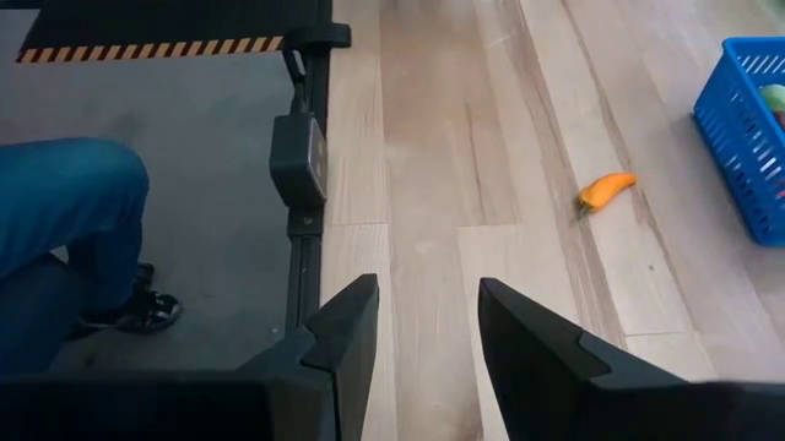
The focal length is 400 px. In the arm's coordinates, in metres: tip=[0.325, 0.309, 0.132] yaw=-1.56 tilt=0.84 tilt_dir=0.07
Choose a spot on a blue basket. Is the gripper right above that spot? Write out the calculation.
Blue basket: pixel (748, 123)
Going straight down, the gripper lands at: (429, 365)
Offset right in the picture: about 0.218 m
Offset up in the picture: about 0.148 m
Picture right, in the arm's axes = (cos(yaw), sin(yaw)) = (cos(-1.56), sin(-1.56)) = (0.011, -1.000)
Picture up, in the arm's axes = (-sin(yaw), cos(yaw)) = (1.000, 0.011)
Move = offset right * picture right + offset up * picture up = 0.218 * (0.011, -1.000) + 0.148 * (1.000, 0.011) = (0.150, -0.216) m
New position = tip + move = (0.325, 0.309) + (0.150, -0.216) = (0.475, 0.093) m
Distance to move = sqrt(0.150^2 + (-0.216)^2) = 0.263 m
Lined up (within 0.02 m)? 0.263 >= 0.02, so no
